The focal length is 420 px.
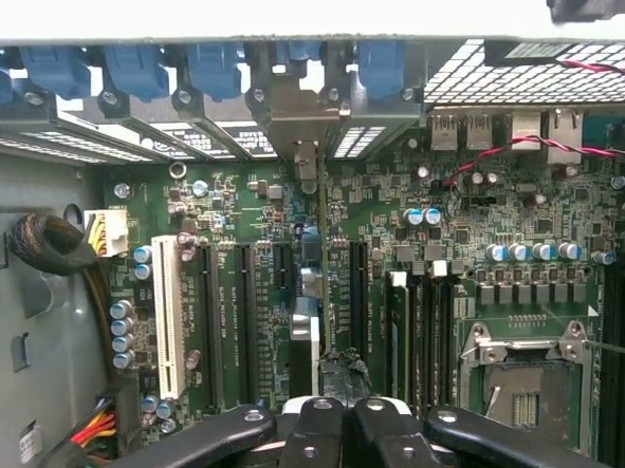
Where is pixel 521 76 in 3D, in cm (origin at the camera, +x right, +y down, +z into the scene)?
(7.5, -5.7, 14.8)

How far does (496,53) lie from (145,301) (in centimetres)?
20.4

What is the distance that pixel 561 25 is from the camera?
0.247 feet

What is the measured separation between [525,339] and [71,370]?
24.0cm

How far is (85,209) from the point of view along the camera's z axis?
21.8cm

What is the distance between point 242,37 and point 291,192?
0.15 meters

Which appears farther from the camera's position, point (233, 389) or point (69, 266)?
point (233, 389)

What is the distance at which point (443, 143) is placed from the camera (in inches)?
8.21

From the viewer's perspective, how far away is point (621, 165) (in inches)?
8.85

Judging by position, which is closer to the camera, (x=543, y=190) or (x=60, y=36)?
(x=60, y=36)

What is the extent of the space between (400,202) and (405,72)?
11.9cm

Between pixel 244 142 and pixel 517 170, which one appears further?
pixel 517 170

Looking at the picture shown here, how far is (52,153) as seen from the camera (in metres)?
0.17

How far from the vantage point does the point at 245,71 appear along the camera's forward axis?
0.11 meters

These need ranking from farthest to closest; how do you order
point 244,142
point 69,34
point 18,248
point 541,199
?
point 541,199 > point 244,142 > point 18,248 > point 69,34

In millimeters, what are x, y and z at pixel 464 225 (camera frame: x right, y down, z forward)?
(83, -5, 226)

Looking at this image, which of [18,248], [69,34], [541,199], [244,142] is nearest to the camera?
[69,34]

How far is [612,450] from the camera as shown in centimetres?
23.3

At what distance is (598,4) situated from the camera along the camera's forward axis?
0.244 feet

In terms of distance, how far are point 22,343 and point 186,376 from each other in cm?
8.4

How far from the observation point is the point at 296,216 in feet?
0.74

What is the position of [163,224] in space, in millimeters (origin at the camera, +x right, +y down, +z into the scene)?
(-80, -5, 226)

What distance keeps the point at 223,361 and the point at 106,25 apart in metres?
0.19
